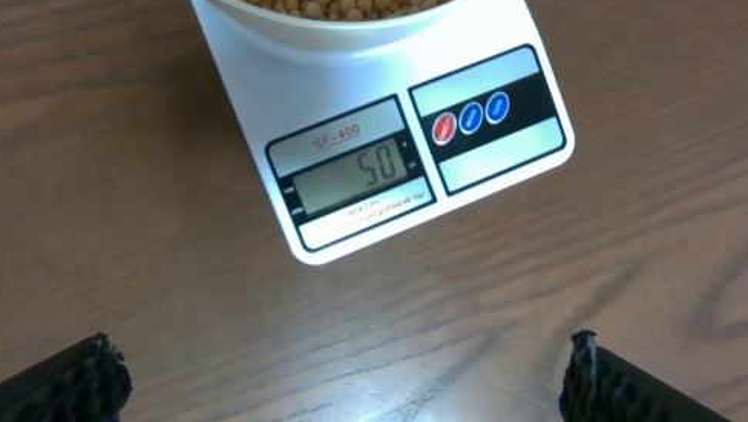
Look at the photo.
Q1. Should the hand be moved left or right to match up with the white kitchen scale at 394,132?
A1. Pretty sure it's right.

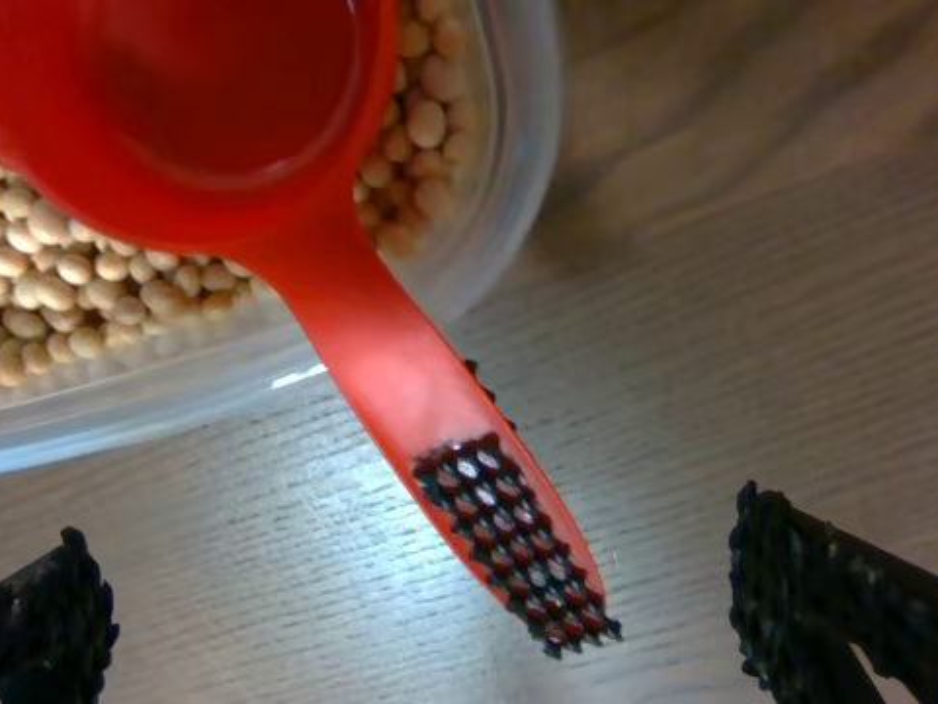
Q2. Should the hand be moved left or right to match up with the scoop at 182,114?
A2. Pretty sure it's left.

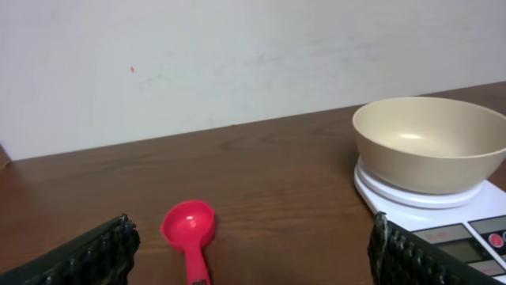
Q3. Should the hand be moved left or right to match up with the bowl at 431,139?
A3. Pretty sure it's right.

